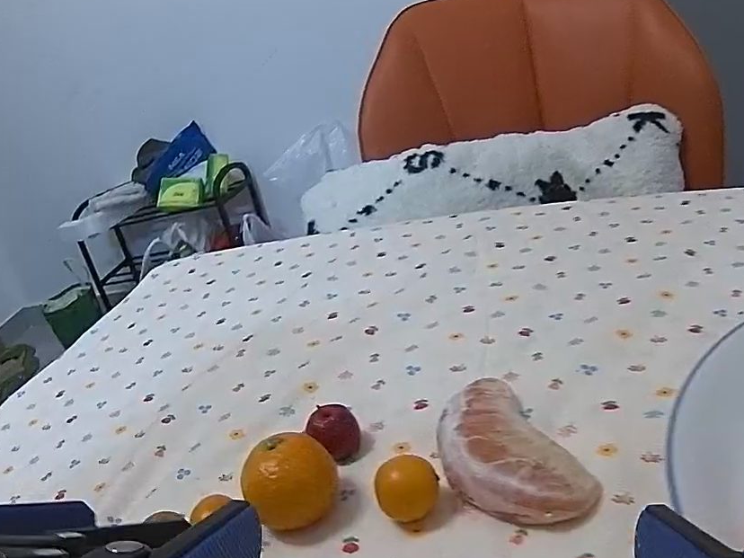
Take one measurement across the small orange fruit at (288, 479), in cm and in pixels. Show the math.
Real size ~ 3.8 cm
Endpoints: (260, 441), (319, 520)
Size in pixels = sqrt((319 - 260)**2 + (520 - 441)**2) = 99 px
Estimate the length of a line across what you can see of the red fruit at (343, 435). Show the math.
Real size ~ 2.6 cm
Endpoints: (314, 410), (359, 449)
Size in pixels = sqrt((359 - 314)**2 + (449 - 410)**2) = 60 px
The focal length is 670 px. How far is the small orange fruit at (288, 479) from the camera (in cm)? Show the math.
Depth = focal length * real size / size in pixels = 670 * 3.8 / 99 = 25.7 cm
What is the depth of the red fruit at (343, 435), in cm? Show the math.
Depth = focal length * real size / size in pixels = 670 * 2.6 / 60 = 29.0 cm
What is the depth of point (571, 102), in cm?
87.5
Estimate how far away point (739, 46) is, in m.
1.566
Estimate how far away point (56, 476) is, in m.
0.324
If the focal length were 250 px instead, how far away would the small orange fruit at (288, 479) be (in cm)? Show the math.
Depth = focal length * real size / size in pixels = 250 * 3.8 / 99 = 9.6 cm
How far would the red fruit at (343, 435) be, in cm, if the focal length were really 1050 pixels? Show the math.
Depth = focal length * real size / size in pixels = 1050 * 2.6 / 60 = 45.5 cm
